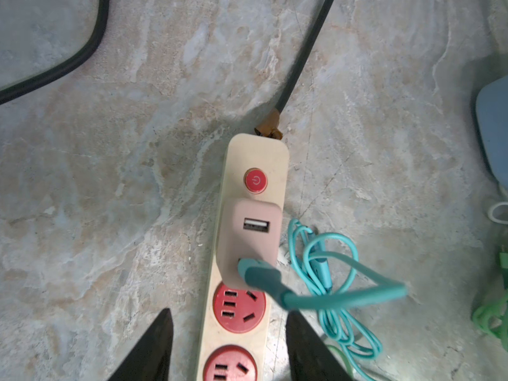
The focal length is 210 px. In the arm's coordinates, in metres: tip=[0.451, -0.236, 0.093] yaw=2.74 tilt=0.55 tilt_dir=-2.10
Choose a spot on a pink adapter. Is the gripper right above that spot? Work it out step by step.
Pink adapter: at (246, 240)
Going straight down, the gripper lands at: (224, 284)
Gap right in the picture ≈ 0.014 m
Gap up in the picture ≈ 0.026 m
Picture right, in the arm's axes = (cos(yaw), sin(yaw)) = (cos(2.74), sin(2.74)) = (-0.920, 0.391)
Picture up, in the arm's axes = (-sin(yaw), cos(yaw)) = (-0.391, -0.920)
Move = gap right × picture right + gap up × picture up = 0.014 × (-0.920, 0.391) + 0.026 × (-0.391, -0.920) = (-0.023, -0.018) m
Target = tip + move = (0.451, -0.236) + (-0.023, -0.018) = (0.428, -0.254) m
Distance to move = √((-0.023)² + (-0.018)²) = 0.029 m
Lined up (within 0.02 m)? 0.029 ≥ 0.02, so no
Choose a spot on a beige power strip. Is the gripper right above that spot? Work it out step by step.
Beige power strip: at (258, 152)
Going straight down, the gripper lands at: (224, 284)
Gap right in the picture ≈ 0.025 m
Gap up in the picture ≈ 0.082 m
Picture right, in the arm's axes = (cos(yaw), sin(yaw)) = (cos(2.74), sin(2.74)) = (-0.920, 0.391)
Picture up, in the arm's axes = (-sin(yaw), cos(yaw)) = (-0.391, -0.920)
Move = gap right × picture right + gap up × picture up = 0.025 × (-0.920, 0.391) + 0.082 × (-0.391, -0.920) = (-0.055, -0.066) m
Target = tip + move = (0.451, -0.236) + (-0.055, -0.066) = (0.396, -0.302) m
Distance to move = √((-0.055)² + (-0.066)²) = 0.086 m
Lined up (within 0.02 m)? 0.086 ≥ 0.02, so no
